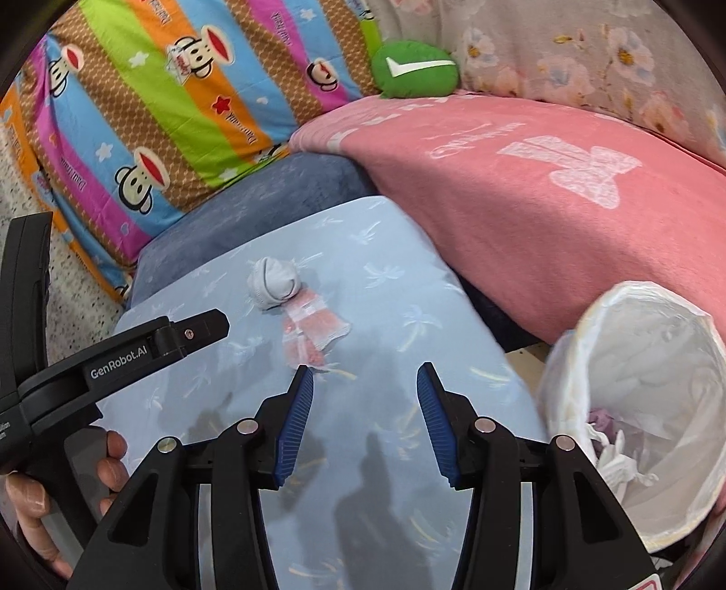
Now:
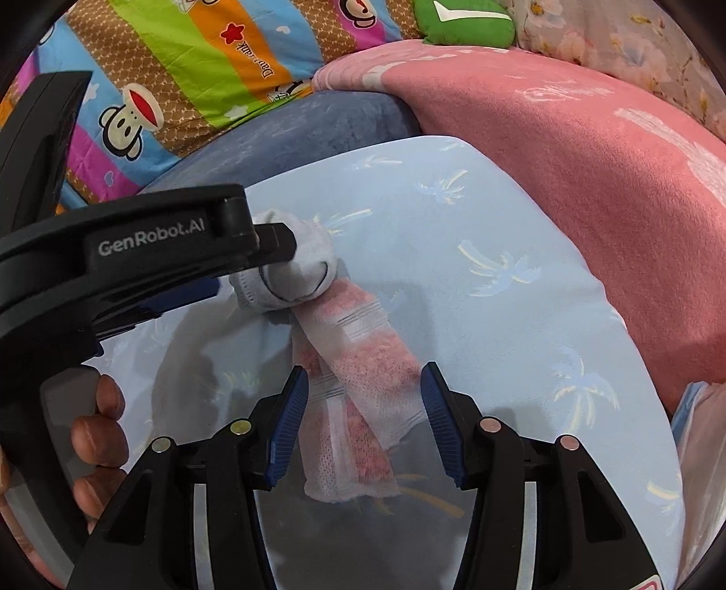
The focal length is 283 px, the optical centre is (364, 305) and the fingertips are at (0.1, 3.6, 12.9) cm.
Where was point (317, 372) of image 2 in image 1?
[293, 330]
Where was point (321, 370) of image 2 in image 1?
[295, 326]
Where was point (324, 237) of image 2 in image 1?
[291, 268]
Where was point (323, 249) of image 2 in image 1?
[291, 274]
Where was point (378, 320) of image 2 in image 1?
[320, 305]
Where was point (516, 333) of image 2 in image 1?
[385, 301]
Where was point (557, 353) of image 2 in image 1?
[407, 307]
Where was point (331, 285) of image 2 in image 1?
[298, 291]
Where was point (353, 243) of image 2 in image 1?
[312, 270]
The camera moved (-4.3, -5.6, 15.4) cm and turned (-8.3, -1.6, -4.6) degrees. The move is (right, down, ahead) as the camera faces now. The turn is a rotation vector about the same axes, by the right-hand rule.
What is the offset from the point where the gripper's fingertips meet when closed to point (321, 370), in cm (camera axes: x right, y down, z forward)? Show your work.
Same point in image 1: (295, 326)
Lens distortion: small
Corrected for the turn = (295, 326) rotated by (8.3, 1.6, 4.6) degrees = (303, 280)
Parallax in y = 280 - 370 = -90 px
Pixels from centre = 280 - 305 = -25 px
Depth = (focal length * move down - pixels from centre * move ahead) / parallax = (283 * (-5.6) - (-25) * 15.4) / (-90) = (-1584.8 - (-385)) / (-90) = -1199.8 / (-90) = 13.3 cm
Right of the camera = (x - centre x) * depth / focal length = (321 - 364) * 13.3 / 283 = -2.0 cm
Down from the camera = (y - centre y) * depth / focal length = (370 - 305) * 13.3 / 283 = 3.1 cm
From the fingertips = (right, down, depth) - fingertips = (-2.0, 3.1, 13.3) - (0.1, 3.6, 12.9) = (-2.1, -0.5, 0.4) cm
Between the fingers? maybe
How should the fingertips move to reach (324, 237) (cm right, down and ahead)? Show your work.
Same point in image 1: (291, 268)
Lens distortion: too large to triangulate
Estimated depth ≈ 13.9 cm
Right of the camera = (x - centre x) * depth / focal length = (324 - 364) * 13.9 / 283 = -2.0 cm
Down from the camera = (y - centre y) * depth / focal length = (237 - 305) * 13.9 / 283 = -3.3 cm
From the fingertips = (right, down, depth) - fingertips = (-2.0, -3.3, 13.9) - (0.1, 3.6, 12.9) = (-2.1, -6.9, 1.0) cm
Between the fingers? no
